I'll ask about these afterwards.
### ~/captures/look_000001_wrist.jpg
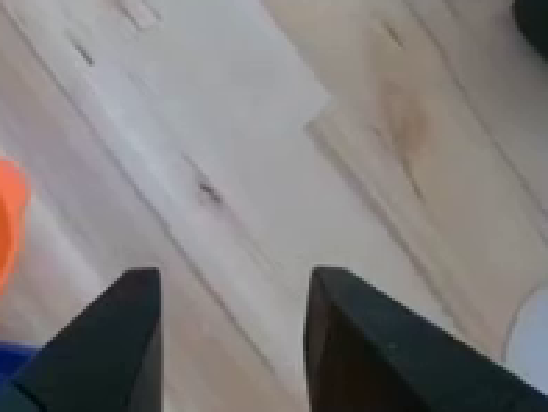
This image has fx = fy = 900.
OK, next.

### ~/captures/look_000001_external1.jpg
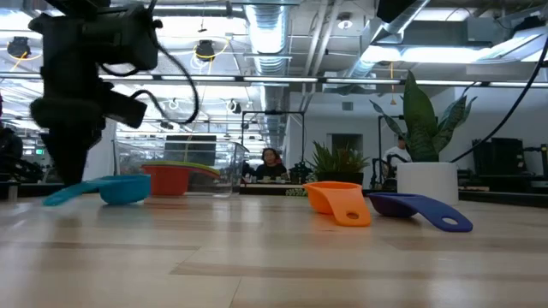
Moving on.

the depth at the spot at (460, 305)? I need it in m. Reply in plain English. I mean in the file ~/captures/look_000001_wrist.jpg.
The spot at (460, 305) is at a depth of 0.394 metres.
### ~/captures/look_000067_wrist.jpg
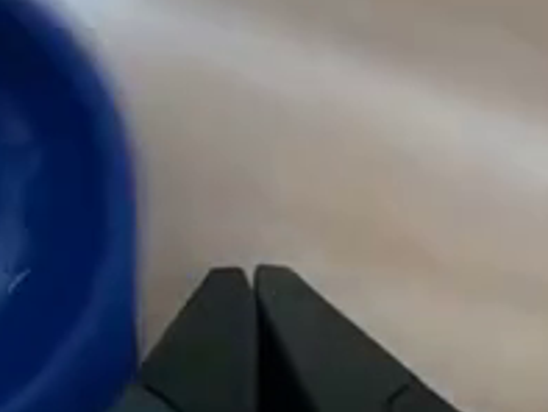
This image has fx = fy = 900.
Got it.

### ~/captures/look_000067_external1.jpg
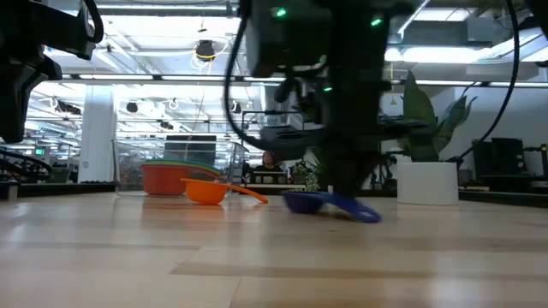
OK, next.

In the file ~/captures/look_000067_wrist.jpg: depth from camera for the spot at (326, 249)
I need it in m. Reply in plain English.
The distance between the lens and the spot at (326, 249) is 0.119 metres.
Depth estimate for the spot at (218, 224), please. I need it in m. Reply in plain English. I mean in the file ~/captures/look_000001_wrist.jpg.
The distance between the lens and the spot at (218, 224) is 0.362 metres.
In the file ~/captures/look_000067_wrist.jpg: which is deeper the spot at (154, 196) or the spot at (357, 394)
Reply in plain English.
Measured from the camera, the farther of the spot at (154, 196) and the spot at (357, 394) is the spot at (154, 196).
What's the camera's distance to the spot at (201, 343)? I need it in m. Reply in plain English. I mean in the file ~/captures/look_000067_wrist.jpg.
The camera depth at the spot at (201, 343) is 0.084 metres.
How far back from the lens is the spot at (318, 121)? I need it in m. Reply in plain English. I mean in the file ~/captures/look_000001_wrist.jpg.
The estimated depth of the spot at (318, 121) from the camera is 0.389 metres.
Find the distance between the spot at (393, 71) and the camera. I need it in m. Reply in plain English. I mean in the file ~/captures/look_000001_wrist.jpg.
Relative to the camera, the spot at (393, 71) sits at a depth of 0.409 metres.
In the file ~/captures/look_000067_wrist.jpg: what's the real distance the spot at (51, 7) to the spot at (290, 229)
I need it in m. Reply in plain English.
The segment joining the spot at (51, 7) and the spot at (290, 229) has a length of 0.041 metres.
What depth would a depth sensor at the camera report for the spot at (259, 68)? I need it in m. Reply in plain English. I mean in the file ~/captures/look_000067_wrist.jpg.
The spot at (259, 68) sits 0.116 metres from the camera.
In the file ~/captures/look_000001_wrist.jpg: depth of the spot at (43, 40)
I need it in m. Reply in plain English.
The spot at (43, 40) lies at roughly 0.352 metres from the camera.
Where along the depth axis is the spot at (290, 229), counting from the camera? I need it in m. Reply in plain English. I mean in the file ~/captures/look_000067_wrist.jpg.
The picture puts the spot at (290, 229) at a depth of 0.117 metres.
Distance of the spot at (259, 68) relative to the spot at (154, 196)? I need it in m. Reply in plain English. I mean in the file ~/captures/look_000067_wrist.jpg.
As the crow flies, the spot at (154, 196) to the spot at (259, 68) is 0.021 metres.
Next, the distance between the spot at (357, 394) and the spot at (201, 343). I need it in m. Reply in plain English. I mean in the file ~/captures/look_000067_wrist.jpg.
distance from the spot at (357, 394) to the spot at (201, 343) is roughly 0.016 metres
